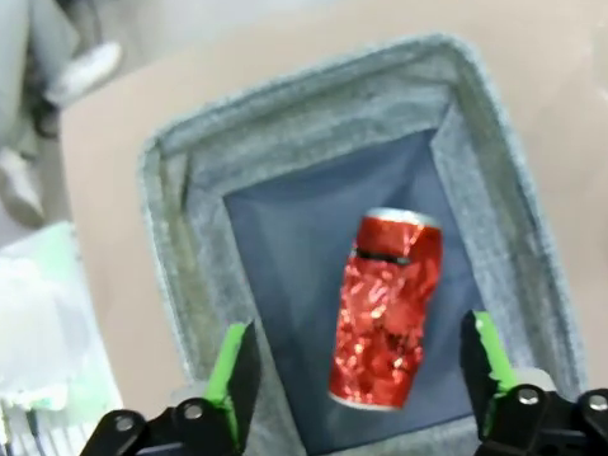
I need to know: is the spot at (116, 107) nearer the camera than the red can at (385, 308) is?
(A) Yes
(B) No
(B) No
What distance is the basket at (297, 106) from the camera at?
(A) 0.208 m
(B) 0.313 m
(B) 0.313 m
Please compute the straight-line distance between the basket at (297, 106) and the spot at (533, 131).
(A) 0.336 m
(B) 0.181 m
(B) 0.181 m
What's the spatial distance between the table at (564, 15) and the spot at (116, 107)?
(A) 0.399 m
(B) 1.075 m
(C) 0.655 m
(A) 0.399 m
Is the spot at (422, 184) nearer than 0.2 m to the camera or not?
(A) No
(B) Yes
(A) No
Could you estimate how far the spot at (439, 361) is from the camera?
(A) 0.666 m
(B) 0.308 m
(B) 0.308 m
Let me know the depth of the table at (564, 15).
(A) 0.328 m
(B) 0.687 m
(A) 0.328 m
